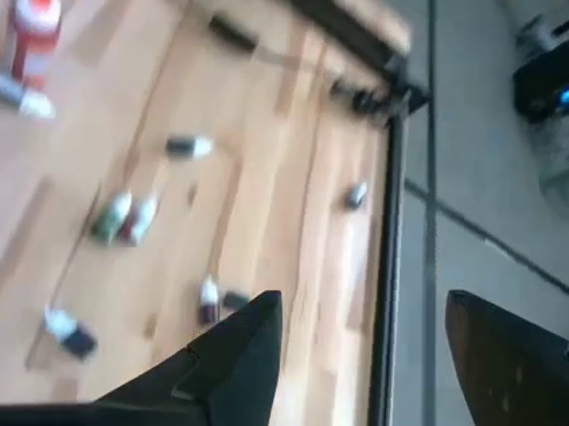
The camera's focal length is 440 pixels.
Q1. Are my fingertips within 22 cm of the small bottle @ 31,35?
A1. No

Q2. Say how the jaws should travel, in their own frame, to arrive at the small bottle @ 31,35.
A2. Left 24.2 cm, up 8.6 cm, forward 27.1 cm

